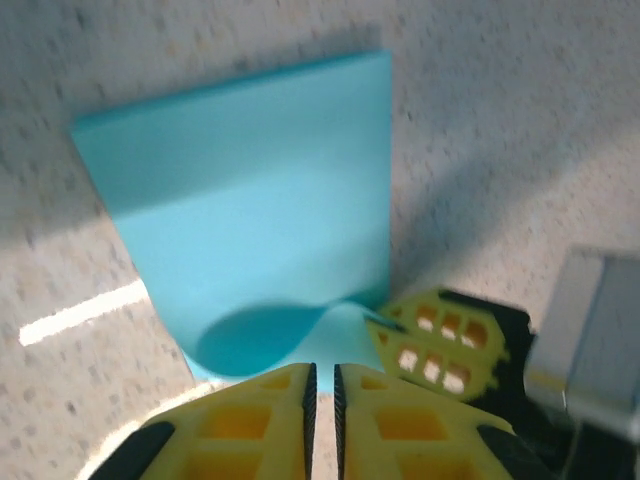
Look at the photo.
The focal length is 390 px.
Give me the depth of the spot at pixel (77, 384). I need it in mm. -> ~126 mm
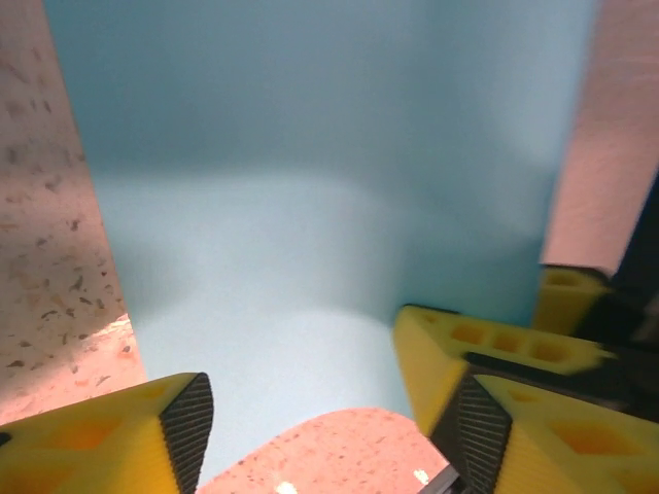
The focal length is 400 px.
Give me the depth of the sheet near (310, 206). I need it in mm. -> ~128 mm
